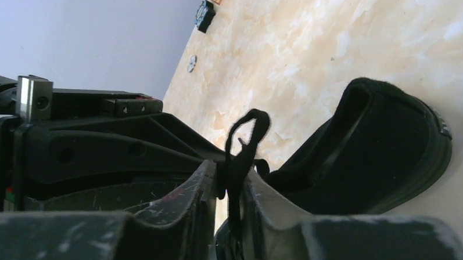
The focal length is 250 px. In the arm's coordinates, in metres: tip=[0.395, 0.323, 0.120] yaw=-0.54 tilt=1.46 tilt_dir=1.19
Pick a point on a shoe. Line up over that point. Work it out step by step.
Shoe: pixel (372, 158)
Going straight down, the gripper lands at: (226, 164)
Offset right in the picture ≈ 0.057 m
Offset up in the picture ≈ -0.001 m
Picture right, in the arm's axes = (cos(yaw), sin(yaw)) = (cos(-0.54), sin(-0.54)) = (0.858, -0.514)
Picture up, in the arm's axes = (-sin(yaw), cos(yaw)) = (0.514, 0.858)
Move = offset right * picture right + offset up * picture up = 0.057 * (0.858, -0.514) + (-0.001) * (0.514, 0.858) = (0.048, -0.030) m
New position = tip + move = (0.395, 0.323) + (0.048, -0.030) = (0.443, 0.293) m
Length of the move = sqrt(0.048^2 + (-0.030)^2) = 0.057 m
Lined up to begin with (within 0.02 m)? 0.057 >= 0.02, so no
